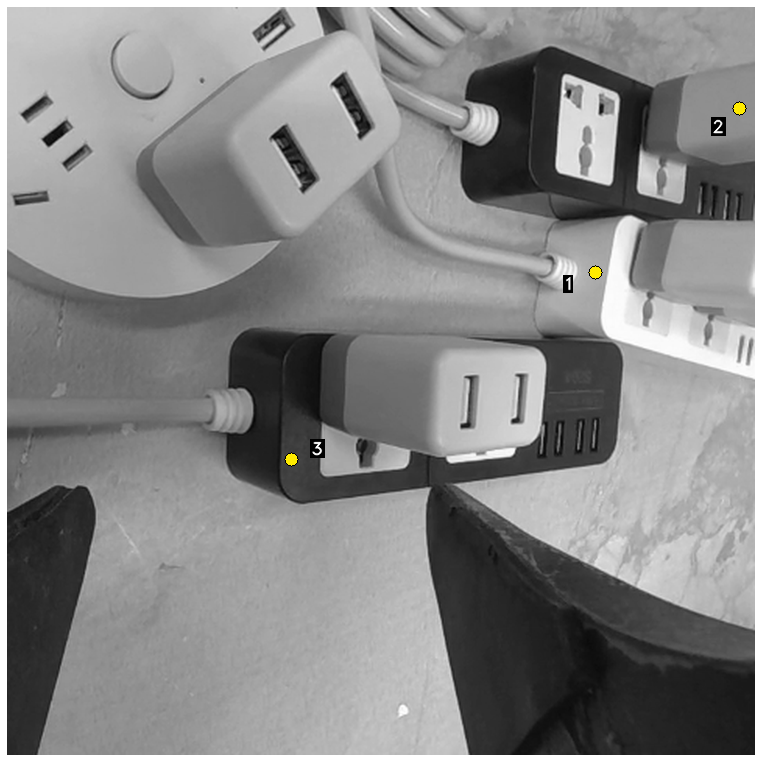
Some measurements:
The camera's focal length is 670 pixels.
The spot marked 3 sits 0.038 metres from the gripper's fingertips.
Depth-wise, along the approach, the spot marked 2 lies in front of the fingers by 0.138 metres.
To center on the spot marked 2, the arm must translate right.
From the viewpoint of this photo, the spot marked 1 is 0.257 metres away.
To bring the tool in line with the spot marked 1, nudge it right.
